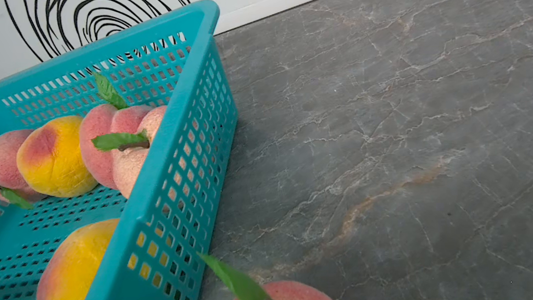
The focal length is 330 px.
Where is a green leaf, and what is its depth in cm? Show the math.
Pixel: (109, 93)
Opposite edges: (93, 74), (121, 108)
Size in pixels = √((121 - 93)² + (108 - 74)²) = 44 px
Real size ≈ 4.1 cm
Depth = focal length × real size / size in pixels = 330 × 4.1 / 44 = 30.7 cm
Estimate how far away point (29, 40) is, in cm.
56.4
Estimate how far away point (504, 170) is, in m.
0.214
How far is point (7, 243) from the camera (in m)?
0.357
